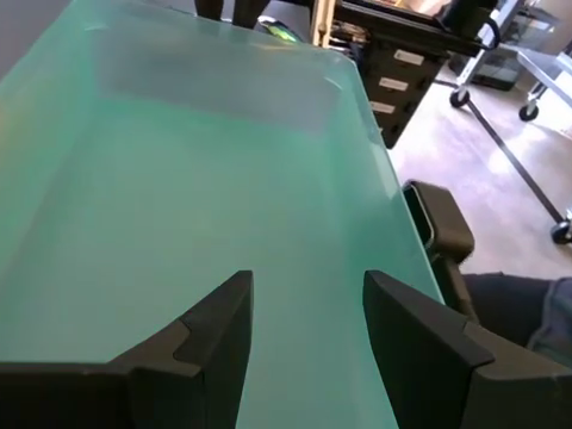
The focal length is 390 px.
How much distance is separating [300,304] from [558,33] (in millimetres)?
3351

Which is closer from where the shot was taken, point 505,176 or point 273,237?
point 273,237

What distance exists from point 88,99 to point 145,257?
0.131 meters

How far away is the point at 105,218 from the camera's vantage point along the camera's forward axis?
207 mm

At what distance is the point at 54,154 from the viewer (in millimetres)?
215

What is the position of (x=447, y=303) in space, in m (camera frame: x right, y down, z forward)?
(0.078, 0.043, 0.189)

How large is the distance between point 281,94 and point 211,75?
5.2cm

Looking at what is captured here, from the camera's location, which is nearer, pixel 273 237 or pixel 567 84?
pixel 273 237

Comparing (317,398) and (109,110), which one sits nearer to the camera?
(317,398)

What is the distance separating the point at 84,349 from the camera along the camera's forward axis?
0.159m

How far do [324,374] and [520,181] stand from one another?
2339 mm

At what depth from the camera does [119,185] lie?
0.226m

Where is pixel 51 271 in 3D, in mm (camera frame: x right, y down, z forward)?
(-111, 27, 178)

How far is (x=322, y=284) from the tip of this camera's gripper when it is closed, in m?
0.112

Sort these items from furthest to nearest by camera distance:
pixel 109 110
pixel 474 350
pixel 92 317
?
pixel 109 110, pixel 92 317, pixel 474 350

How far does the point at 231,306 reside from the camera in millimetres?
79

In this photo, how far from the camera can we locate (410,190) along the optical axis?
0.213m

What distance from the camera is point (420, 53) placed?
0.572 meters

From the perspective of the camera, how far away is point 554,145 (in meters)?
2.599

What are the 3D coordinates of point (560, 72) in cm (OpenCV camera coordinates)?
(161.6, -83.9, 232.1)

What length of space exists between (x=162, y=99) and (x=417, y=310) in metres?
0.253

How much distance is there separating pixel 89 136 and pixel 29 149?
0.061 meters

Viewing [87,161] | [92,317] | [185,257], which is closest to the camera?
[92,317]

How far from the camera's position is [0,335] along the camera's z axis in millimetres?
153

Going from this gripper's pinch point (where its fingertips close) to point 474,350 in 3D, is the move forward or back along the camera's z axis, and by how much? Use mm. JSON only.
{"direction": "back", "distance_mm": 46}

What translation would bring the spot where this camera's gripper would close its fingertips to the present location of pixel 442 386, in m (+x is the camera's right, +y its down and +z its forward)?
(0.021, 0.010, -0.042)

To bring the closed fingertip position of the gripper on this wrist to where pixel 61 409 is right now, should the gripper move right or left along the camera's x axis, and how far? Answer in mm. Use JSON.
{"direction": "left", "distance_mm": 27}
